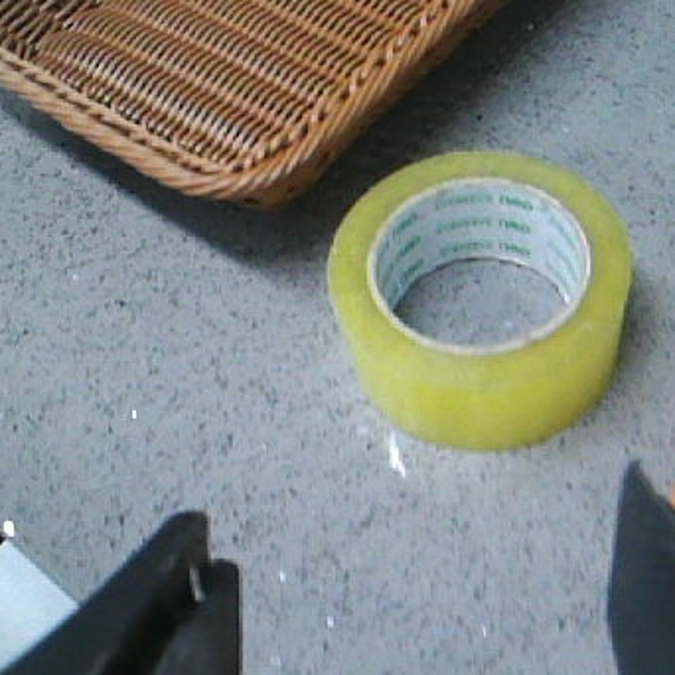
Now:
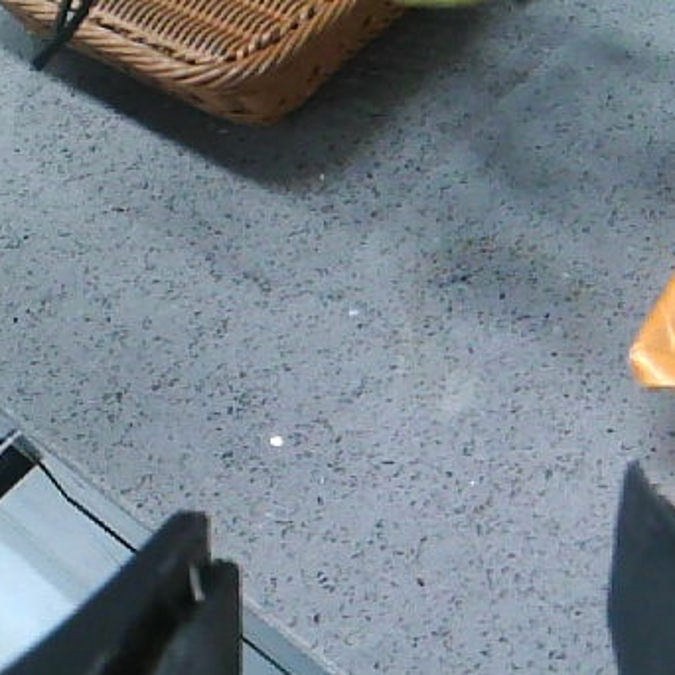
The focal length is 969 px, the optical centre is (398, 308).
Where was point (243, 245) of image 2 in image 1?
[250, 348]
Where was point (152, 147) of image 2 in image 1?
[156, 230]
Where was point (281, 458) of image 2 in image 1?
[287, 597]
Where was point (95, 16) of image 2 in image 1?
[95, 112]
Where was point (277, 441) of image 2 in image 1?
[283, 576]
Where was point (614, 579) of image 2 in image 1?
on the gripper
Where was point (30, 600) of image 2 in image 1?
[36, 594]
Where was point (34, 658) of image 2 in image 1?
on the gripper
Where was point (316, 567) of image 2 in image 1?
out of view
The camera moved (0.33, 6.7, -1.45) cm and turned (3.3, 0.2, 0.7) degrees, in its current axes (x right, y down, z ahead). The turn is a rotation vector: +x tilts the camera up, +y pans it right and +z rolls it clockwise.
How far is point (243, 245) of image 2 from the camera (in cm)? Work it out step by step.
In image 1: (250, 348)
Lens distortion: small
Without the rotation = (250, 348) rotated by (-3.3, -0.2, -0.7) degrees = (247, 406)
Disparity in y = 406 - 245 = 161 px
Pixels from centre = 406 - 308 = 98 px
Depth = (focal length * move down - pixels from centre * move ahead) / disparity = (969 * 6.7 - 98 * (-1.45)) / 161 = (6492.3 - (-142.1)) / 161 = 6634.4 / 161 = 41.2 cm
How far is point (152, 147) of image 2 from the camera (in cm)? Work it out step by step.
In image 1: (156, 230)
Lens distortion: small
Without the rotation = (156, 230) rotated by (-3.3, -0.2, -0.7) degrees = (153, 289)
Disparity in y = 289 - 147 = 142 px
Pixels from centre = 289 - 308 = -19 px
Depth = (focal length * move down - pixels from centre * move ahead) / disparity = (969 * 6.7 - (-19) * (-1.45)) / 142 = (6492.3 - 27.55) / 142 = 6464.75 / 142 = 45.5 cm
